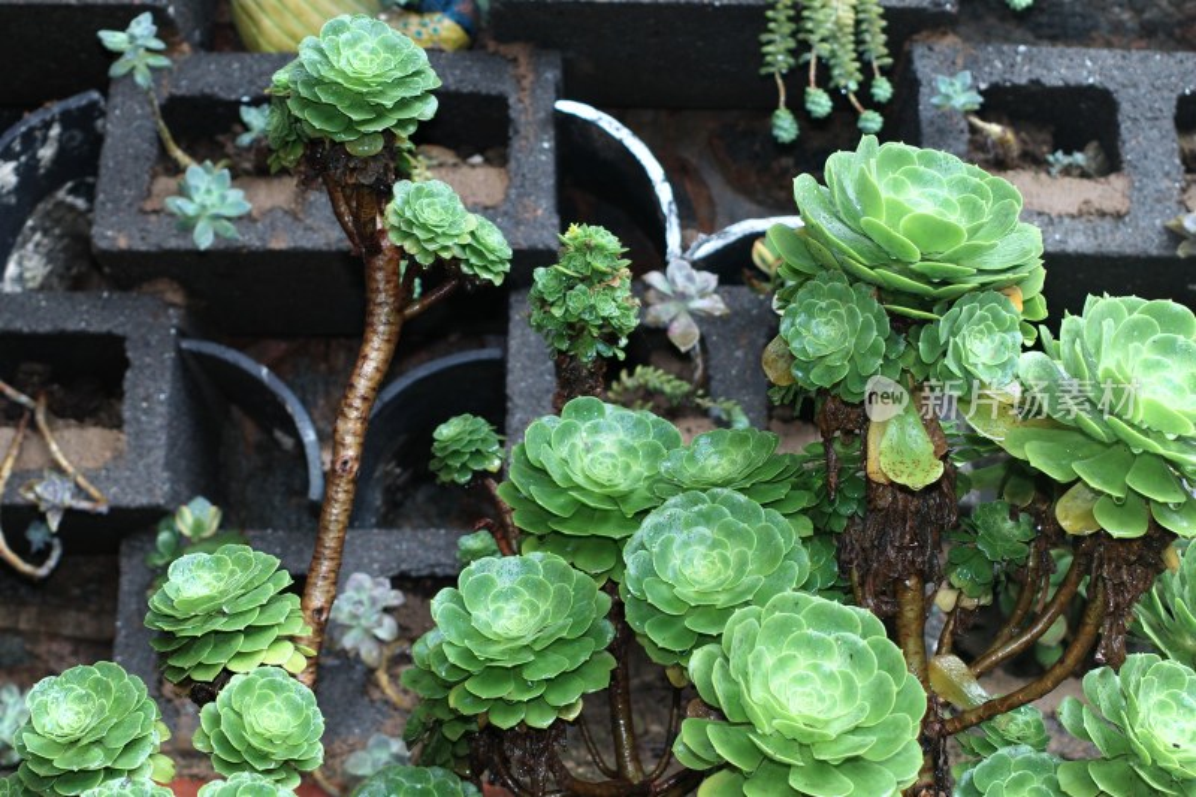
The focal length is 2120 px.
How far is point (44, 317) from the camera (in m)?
2.126
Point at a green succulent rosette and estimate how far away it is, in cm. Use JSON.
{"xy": [914, 229], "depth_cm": 142.3}
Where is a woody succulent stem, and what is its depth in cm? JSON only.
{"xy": [355, 398], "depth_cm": 167.1}
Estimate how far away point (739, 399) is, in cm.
207.2
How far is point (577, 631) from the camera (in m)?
1.478
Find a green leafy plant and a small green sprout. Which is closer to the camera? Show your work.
Green leafy plant: pixel (516, 642), depth ≈ 145.1 cm
Small green sprout: pixel (208, 204), depth ≈ 206.2 cm
Compare the depths: 145.1 < 206.2
Answer: green leafy plant
